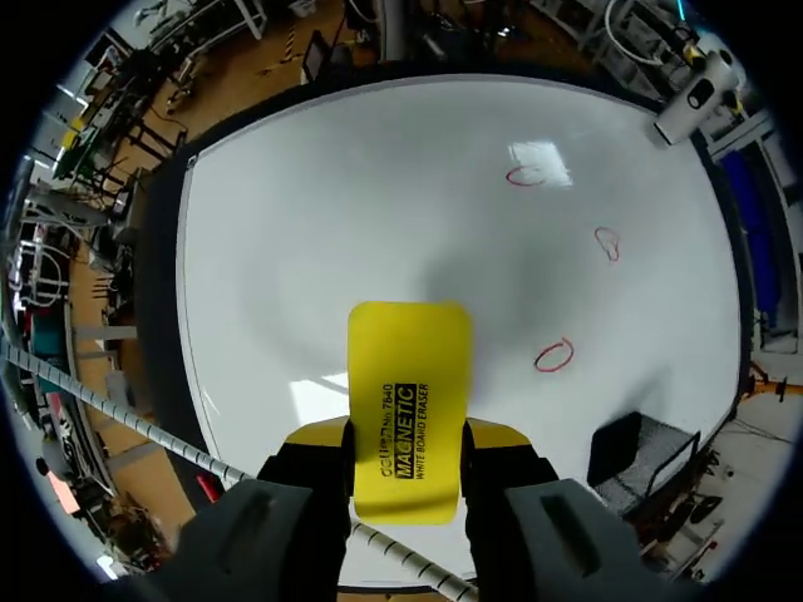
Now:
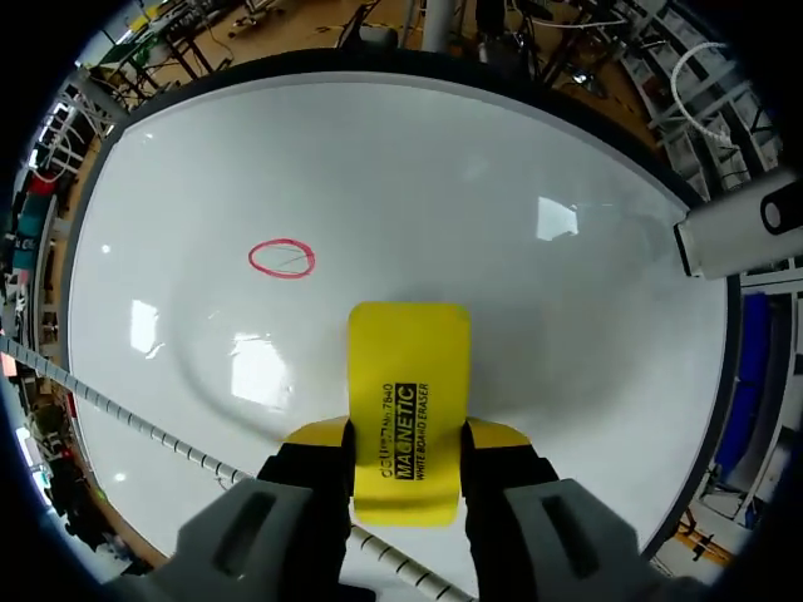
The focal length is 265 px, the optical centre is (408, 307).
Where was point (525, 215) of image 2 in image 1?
[599, 141]
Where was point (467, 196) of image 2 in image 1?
[578, 138]
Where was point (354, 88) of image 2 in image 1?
[487, 86]
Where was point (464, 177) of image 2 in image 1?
[572, 129]
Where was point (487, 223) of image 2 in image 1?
[591, 148]
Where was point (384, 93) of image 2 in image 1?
[506, 89]
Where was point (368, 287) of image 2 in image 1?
[572, 183]
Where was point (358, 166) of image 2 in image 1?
[530, 129]
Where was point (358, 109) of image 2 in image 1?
[503, 99]
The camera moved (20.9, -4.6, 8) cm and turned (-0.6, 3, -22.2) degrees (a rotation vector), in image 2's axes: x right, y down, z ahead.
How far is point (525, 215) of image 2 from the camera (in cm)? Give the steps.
Same point in image 1: (599, 141)
Lens distortion: too large to triangulate
Depth ≈ 14.0 cm
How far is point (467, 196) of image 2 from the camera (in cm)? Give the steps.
Same point in image 1: (578, 138)
Lens distortion: too large to triangulate
Depth ≈ 13.9 cm
